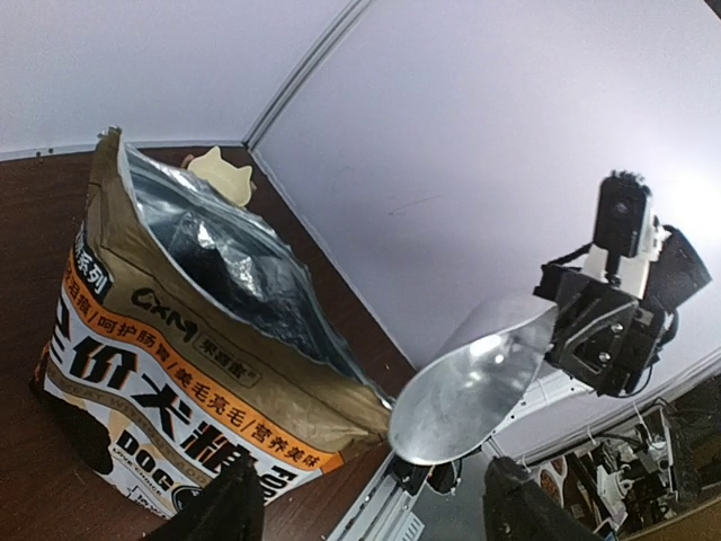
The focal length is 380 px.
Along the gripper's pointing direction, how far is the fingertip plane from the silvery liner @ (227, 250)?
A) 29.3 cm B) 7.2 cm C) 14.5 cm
C
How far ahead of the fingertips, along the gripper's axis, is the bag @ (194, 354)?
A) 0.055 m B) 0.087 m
B
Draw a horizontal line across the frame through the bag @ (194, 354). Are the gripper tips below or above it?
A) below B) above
A
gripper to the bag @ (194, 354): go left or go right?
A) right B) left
B
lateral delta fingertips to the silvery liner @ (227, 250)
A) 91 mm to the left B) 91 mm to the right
A
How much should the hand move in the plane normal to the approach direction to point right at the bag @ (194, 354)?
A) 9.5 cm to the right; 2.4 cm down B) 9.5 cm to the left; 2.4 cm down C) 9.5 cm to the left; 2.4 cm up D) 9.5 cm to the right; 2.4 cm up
B
